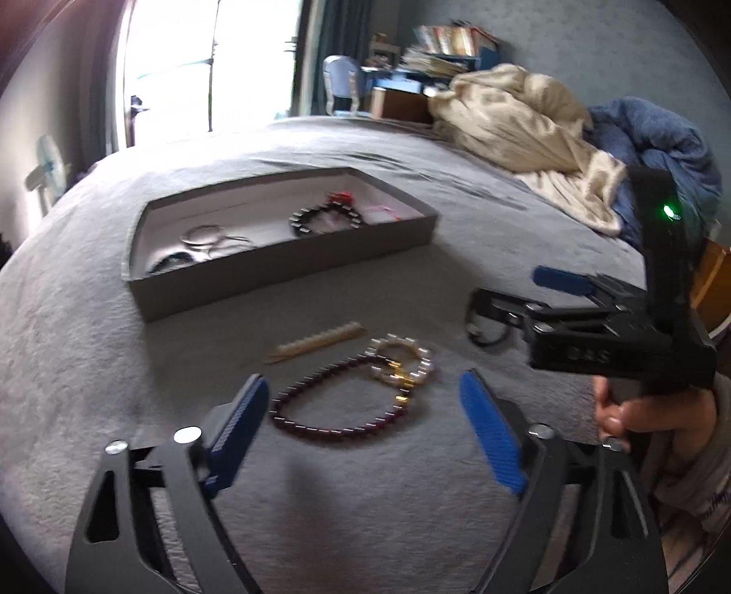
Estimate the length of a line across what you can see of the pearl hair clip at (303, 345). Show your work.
True size ≈ 6.6 cm
Edge pixels: (266, 358), (364, 326)
Size in pixels = sqrt((364 - 266)^2 + (358 - 326)^2) = 103 px
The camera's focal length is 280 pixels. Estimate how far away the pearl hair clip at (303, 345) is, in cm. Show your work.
Depth = focal length * true size / size in pixels = 280 * 6.6 / 103 = 17.9 cm
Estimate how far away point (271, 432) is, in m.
0.118
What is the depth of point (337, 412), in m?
0.133
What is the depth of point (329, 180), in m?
0.383
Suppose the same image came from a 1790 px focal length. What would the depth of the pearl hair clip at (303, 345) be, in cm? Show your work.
Depth = focal length * true size / size in pixels = 1790 * 6.6 / 103 = 114.7 cm
